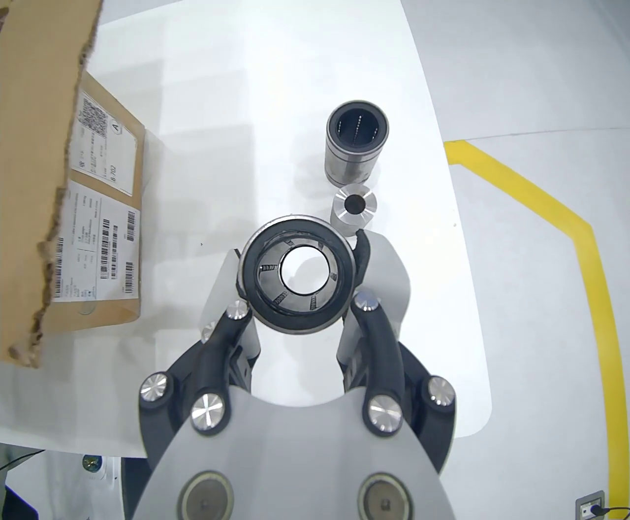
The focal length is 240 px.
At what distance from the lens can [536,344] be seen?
73.3 cm

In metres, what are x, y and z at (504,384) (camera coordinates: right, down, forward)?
(0.658, 0.445, 0.725)

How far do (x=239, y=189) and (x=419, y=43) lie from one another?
1.234 metres

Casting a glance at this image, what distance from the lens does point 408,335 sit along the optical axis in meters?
0.231

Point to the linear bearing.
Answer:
(354, 147)

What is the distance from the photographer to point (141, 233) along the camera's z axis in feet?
0.876

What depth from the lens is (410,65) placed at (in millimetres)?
269

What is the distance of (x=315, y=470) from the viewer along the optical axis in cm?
4.9

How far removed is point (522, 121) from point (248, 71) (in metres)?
1.138

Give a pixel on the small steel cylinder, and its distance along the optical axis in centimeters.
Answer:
[354, 207], 20.4 centimeters

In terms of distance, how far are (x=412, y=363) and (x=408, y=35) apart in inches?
14.91

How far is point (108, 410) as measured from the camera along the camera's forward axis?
241mm

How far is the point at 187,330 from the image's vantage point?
24.8cm

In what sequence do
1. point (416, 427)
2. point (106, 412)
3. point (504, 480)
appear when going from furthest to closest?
point (504, 480)
point (106, 412)
point (416, 427)

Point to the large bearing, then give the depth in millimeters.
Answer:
(266, 296), 100 millimeters

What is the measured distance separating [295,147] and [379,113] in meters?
0.107

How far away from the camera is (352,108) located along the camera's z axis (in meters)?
0.194

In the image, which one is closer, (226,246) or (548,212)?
(226,246)

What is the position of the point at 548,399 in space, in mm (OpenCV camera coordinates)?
(813, 500, 701)

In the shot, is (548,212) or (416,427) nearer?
(416,427)
